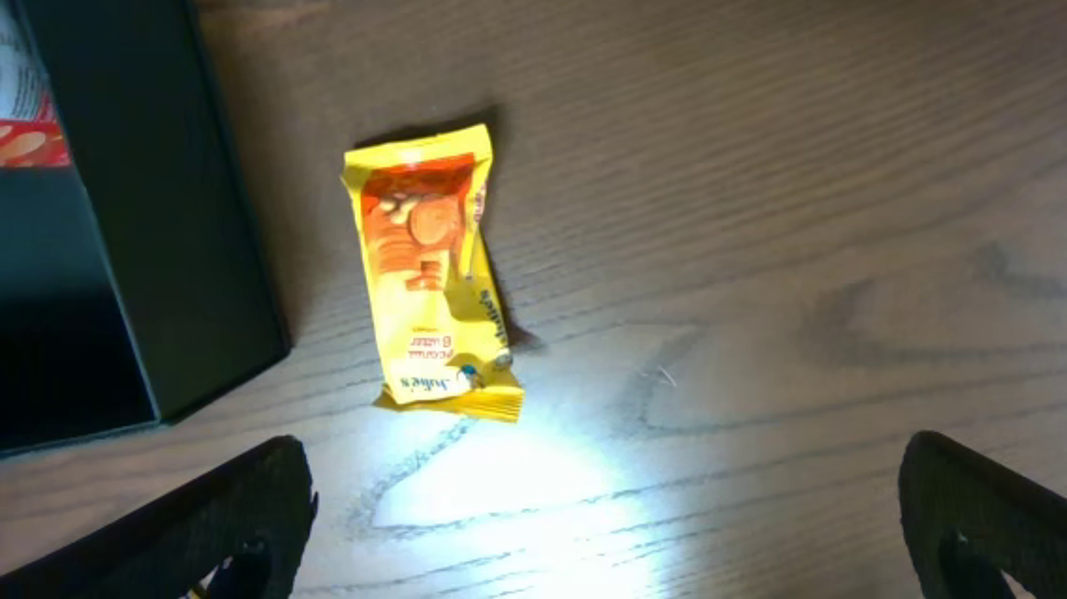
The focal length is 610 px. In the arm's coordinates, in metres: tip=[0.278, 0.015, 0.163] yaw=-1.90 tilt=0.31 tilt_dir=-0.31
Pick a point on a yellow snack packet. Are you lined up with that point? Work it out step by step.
Yellow snack packet: at (432, 271)
Spot straight below the gripper: (599, 292)
Offset right in the image ≈ -0.065 m
Offset up in the image ≈ 0.013 m
Image right, in the arm's axes = (cos(yaw), sin(yaw)) = (cos(-1.90), sin(-1.90)) = (-0.323, -0.946)
Image up, in the arm's axes = (-sin(yaw), cos(yaw)) = (0.946, -0.323)
Move = offset right × image right + offset up × image up = -0.065 × (-0.323, -0.946) + 0.013 × (0.946, -0.323) = (0.033, 0.057) m
Target = tip + move = (0.278, 0.015) + (0.033, 0.057) = (0.311, 0.072) m
Distance to move = √(0.033² + 0.057²) = 0.066 m
Lined up (within 0.02 m)? 0.066 ≥ 0.02, so no
